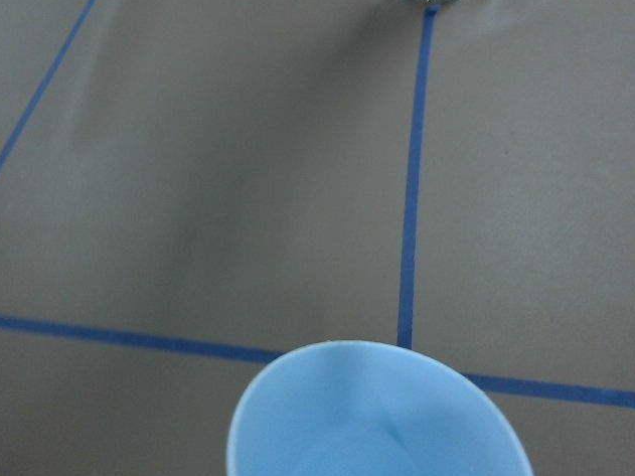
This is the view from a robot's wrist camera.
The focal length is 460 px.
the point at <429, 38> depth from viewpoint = 45.8 centimetres
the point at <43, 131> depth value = 47.0 centimetres
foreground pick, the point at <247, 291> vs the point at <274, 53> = the point at <247, 291>
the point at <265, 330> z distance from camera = 33.9 centimetres
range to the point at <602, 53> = 42.0 centimetres
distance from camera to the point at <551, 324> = 31.3 centimetres
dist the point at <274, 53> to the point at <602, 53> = 30.9 centimetres
